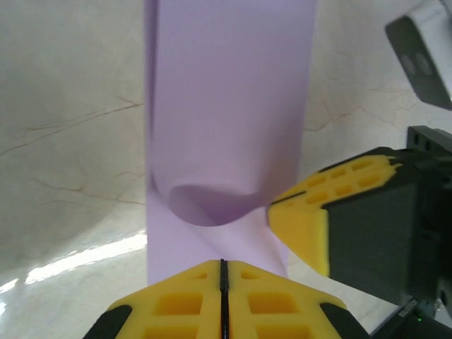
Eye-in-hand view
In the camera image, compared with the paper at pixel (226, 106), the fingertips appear lower.
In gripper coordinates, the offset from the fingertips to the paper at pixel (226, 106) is 0.2 centimeters to the right, 4.1 centimeters up and 7.0 centimeters forward.
